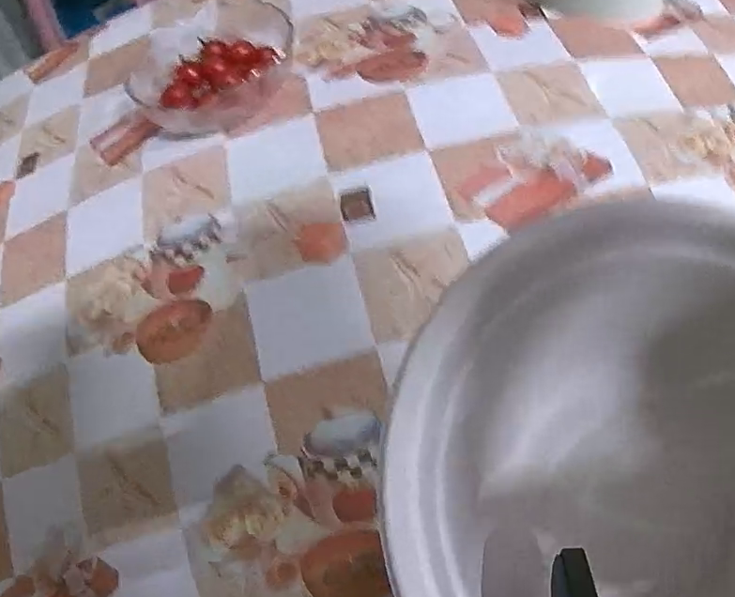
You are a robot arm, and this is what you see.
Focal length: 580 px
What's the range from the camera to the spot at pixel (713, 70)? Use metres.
The spot at pixel (713, 70) sits about 0.393 metres away.
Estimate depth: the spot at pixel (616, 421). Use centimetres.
13.9 centimetres or so.
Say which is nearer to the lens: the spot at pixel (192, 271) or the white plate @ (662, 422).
Looks like the white plate @ (662, 422).
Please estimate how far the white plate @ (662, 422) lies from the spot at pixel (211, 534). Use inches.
roughly 9.4 inches
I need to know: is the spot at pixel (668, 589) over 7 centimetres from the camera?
yep
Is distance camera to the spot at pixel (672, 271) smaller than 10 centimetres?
nope
